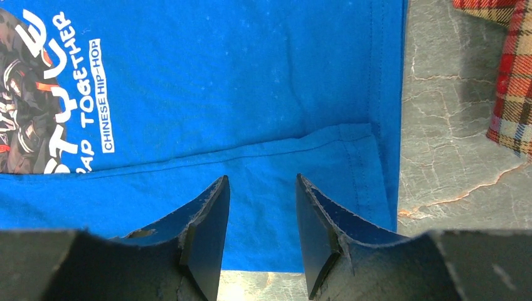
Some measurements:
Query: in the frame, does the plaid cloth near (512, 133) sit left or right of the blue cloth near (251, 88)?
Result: right
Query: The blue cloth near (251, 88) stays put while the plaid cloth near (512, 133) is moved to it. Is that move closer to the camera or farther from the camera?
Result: farther
